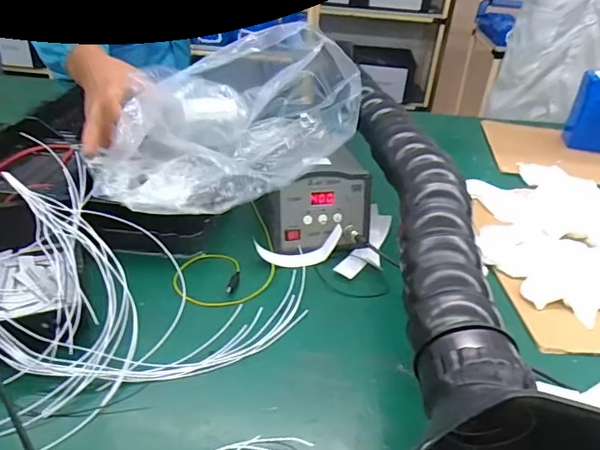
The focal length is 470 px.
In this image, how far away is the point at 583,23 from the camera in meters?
0.966

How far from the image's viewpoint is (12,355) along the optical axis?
1.320ft

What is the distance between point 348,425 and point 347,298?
15.8cm

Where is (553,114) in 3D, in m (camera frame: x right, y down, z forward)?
(0.579, -0.252, 1.070)

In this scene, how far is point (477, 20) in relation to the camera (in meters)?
2.061

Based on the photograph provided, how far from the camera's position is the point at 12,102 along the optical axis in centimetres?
107.0

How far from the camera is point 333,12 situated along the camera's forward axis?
234.3 centimetres

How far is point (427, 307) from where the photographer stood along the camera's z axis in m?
0.392

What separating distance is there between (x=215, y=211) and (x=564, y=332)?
39.4 cm

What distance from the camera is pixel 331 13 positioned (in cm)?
233.0

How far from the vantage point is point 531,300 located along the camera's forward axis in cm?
53.5

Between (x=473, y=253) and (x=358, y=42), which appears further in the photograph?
(x=358, y=42)

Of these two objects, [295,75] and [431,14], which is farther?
[431,14]

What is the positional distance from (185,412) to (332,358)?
0.479 ft

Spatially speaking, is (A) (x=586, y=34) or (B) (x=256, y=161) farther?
(A) (x=586, y=34)

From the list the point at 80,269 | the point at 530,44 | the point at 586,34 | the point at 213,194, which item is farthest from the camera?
the point at 530,44

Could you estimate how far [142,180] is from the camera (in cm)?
56.3

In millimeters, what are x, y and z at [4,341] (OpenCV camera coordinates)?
(-255, 100, 404)

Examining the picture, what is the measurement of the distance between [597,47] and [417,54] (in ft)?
5.544

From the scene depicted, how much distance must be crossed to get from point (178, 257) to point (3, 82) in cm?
93.6

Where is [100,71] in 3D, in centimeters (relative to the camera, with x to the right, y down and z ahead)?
(-26.3, -20.2, 61.8)

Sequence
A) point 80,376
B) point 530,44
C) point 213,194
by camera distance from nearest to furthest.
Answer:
1. point 80,376
2. point 213,194
3. point 530,44

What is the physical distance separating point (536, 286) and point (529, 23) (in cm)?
78.2
